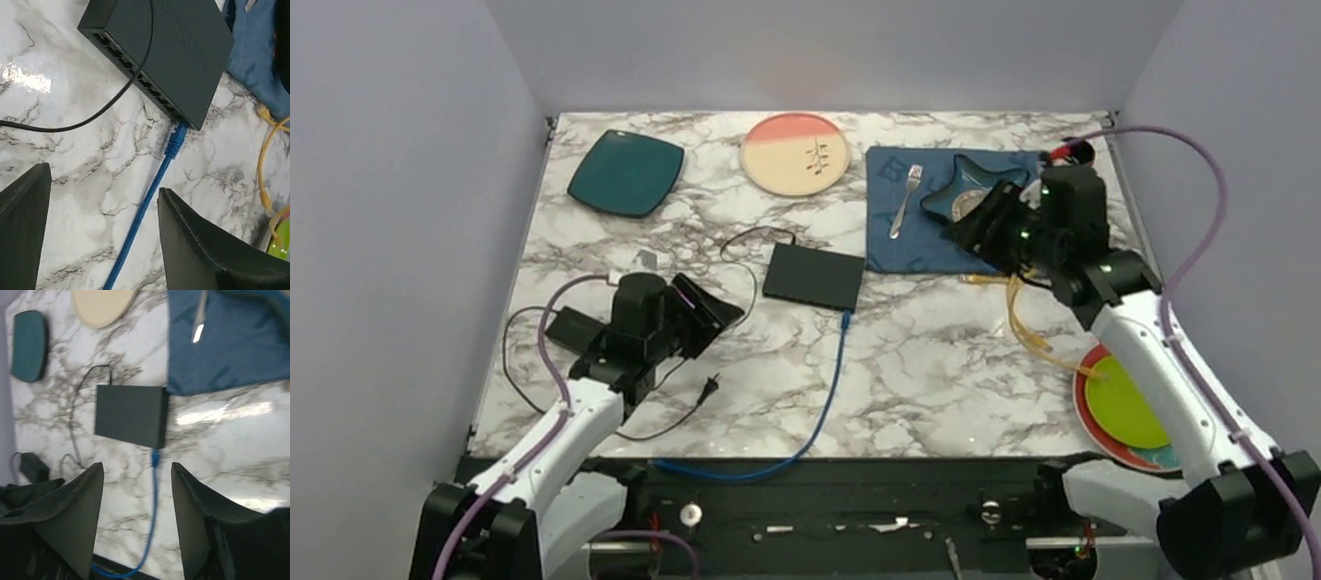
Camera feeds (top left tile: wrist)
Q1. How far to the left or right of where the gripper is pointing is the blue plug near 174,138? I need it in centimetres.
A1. 5.8 cm to the right

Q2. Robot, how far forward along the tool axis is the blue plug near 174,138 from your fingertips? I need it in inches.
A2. 5.3 in

